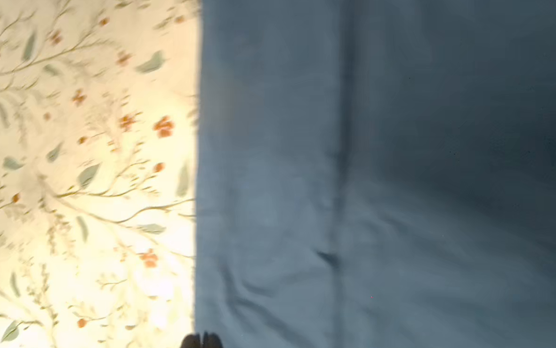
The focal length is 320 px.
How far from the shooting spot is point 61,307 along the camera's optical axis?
0.248m

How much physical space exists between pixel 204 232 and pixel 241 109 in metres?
0.085

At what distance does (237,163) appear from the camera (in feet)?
0.712

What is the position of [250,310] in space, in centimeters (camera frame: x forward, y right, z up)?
(21.4, -2.0, -8.5)

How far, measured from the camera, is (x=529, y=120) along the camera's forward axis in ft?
0.617

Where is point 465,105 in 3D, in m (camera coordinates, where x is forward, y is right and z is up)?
(0.192, 0.094, 0.033)

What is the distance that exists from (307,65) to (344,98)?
0.030 metres

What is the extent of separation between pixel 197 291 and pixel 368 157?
0.461ft

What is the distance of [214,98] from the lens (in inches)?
8.68

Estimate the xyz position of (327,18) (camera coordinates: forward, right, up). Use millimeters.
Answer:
(205, 28, 89)

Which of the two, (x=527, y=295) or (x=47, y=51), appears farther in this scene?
(x=47, y=51)

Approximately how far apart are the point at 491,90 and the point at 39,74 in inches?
13.30

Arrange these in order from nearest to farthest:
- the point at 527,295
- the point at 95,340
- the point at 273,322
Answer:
the point at 527,295, the point at 273,322, the point at 95,340

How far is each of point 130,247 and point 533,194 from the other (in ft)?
0.808

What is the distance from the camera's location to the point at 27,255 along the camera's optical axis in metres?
0.257

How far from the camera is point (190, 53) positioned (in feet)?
0.738

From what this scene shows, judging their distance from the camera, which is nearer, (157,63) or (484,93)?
(484,93)

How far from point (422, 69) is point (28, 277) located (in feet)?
1.141

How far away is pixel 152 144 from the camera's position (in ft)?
0.757

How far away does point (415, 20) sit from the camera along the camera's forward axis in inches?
7.74

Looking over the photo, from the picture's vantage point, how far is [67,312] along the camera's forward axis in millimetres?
246

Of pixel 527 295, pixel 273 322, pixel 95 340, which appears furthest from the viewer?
pixel 95 340

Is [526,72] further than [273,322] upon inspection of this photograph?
No
